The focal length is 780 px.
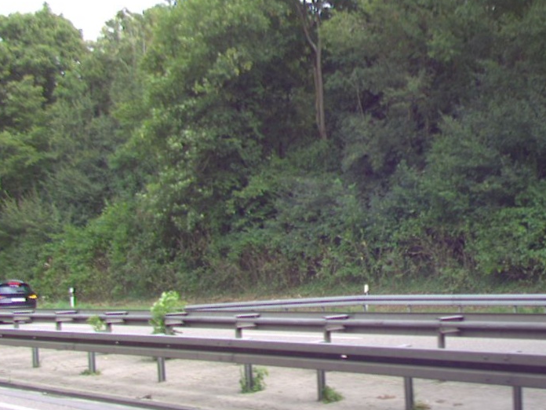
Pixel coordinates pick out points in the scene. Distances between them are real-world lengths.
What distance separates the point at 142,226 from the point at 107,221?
2878 millimetres

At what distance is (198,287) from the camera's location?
1554 inches

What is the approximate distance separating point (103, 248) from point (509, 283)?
1067 inches

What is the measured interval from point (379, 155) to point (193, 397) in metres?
24.5

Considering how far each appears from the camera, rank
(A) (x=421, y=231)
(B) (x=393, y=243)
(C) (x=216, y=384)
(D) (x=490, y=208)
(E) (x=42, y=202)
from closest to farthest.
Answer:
(C) (x=216, y=384) → (D) (x=490, y=208) → (A) (x=421, y=231) → (B) (x=393, y=243) → (E) (x=42, y=202)

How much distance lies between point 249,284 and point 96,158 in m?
21.1

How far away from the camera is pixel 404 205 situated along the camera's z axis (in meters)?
30.7

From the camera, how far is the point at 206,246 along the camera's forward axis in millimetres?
39087

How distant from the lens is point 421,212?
97.3ft

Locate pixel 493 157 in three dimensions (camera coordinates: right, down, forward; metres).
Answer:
(7.69, -1.62, 26.78)

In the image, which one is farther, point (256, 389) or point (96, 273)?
point (96, 273)

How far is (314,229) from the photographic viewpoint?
33.5 meters

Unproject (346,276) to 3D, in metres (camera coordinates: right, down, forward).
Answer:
(3.01, 2.84, 31.65)

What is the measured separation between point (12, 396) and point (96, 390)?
4.16 feet

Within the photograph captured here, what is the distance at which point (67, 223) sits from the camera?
5154 cm

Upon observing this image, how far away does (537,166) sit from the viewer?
28.7 metres

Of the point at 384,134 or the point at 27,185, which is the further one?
the point at 27,185

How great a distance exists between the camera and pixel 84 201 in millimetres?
54169

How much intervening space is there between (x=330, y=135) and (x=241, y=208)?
19.5ft

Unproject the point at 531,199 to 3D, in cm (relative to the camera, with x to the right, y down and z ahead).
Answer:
(882, -20, 2598)

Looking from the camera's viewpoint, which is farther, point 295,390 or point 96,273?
point 96,273

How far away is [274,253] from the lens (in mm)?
35350

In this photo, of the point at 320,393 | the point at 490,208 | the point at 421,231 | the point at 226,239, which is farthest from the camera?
the point at 226,239
